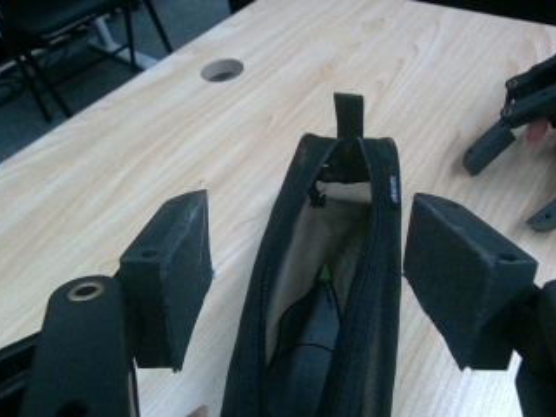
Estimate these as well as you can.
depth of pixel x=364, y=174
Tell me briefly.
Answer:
Roughly 10.0 in from the viewpoint.
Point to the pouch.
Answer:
x=372, y=261
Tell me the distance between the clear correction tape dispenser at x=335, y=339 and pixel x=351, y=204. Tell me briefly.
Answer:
I don't see any clear correction tape dispenser in this image.
